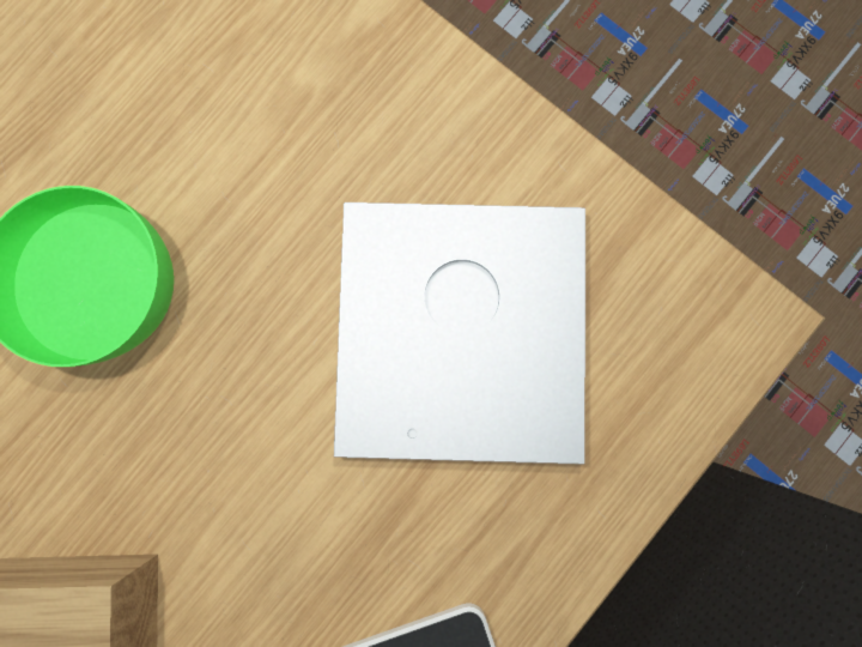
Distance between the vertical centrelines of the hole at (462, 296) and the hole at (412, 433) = 89 millimeters
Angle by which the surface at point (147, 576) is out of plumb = 0 deg
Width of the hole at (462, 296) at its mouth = 47 millimeters
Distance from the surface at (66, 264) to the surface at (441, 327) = 242 millimeters
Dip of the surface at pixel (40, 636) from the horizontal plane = 0 deg
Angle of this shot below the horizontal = 85 deg
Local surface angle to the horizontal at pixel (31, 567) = 90 deg
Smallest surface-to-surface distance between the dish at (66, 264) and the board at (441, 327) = 105 millimeters
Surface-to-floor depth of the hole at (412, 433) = 3 millimeters
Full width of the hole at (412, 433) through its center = 6 millimeters
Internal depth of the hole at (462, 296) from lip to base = 6 millimeters
